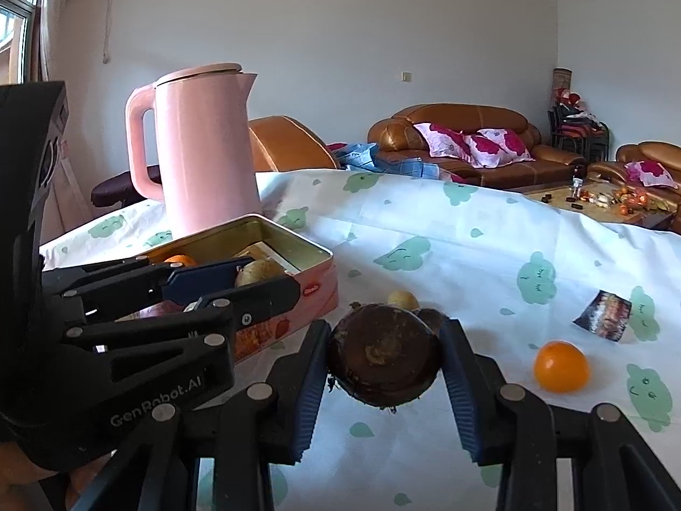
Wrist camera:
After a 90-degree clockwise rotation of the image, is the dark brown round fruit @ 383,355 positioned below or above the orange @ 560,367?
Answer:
above
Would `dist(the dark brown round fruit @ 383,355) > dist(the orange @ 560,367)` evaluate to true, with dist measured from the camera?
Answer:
no
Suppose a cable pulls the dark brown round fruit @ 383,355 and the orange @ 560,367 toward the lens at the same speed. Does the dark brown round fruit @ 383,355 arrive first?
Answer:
yes
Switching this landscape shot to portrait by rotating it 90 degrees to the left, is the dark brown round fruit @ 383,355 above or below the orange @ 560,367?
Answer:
below
